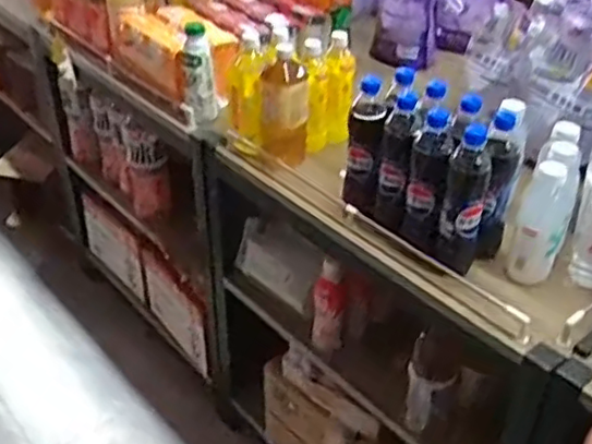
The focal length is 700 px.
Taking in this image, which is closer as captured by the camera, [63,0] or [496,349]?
[496,349]

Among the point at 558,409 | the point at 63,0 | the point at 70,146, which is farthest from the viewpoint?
the point at 70,146

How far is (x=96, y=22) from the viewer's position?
5.448ft

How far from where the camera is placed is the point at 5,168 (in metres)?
2.350

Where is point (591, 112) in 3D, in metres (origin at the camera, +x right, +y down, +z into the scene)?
(0.517, -0.191, 1.213)

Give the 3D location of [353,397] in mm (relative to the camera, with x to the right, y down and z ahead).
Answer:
(112, 341, 1356)

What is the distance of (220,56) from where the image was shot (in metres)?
1.493

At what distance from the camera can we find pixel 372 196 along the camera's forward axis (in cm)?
113.1

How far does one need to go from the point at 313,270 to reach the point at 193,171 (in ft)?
1.176

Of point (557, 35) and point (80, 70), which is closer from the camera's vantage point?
point (557, 35)

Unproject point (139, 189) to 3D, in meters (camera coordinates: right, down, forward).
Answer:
(-0.397, -0.083, 1.793)

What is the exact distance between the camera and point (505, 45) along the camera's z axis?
52.51 inches

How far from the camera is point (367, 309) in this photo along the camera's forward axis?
126.9 cm

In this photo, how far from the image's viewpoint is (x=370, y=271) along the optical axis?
3.976 feet

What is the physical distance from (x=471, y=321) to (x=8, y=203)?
2.101 metres

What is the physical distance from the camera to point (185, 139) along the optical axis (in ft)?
4.847

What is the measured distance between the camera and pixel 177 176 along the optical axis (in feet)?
5.137

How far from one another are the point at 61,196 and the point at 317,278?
124.5 cm

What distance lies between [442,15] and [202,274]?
2.702 ft

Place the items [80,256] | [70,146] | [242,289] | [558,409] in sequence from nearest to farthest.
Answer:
[558,409] → [242,289] → [70,146] → [80,256]

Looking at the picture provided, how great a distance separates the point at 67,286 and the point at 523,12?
63.22 inches

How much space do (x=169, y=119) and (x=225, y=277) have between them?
0.362 metres
